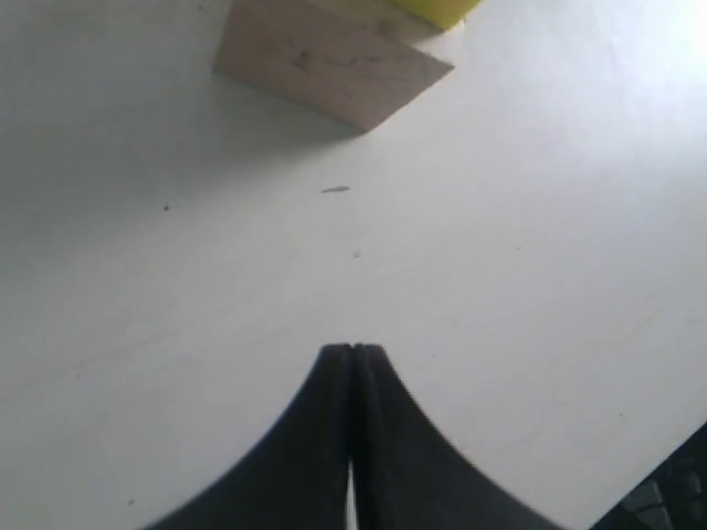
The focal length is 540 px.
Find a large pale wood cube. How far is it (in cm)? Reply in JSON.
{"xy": [351, 60], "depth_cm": 20.7}
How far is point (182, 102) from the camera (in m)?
0.240
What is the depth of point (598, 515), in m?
0.292
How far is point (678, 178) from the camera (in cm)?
34.2
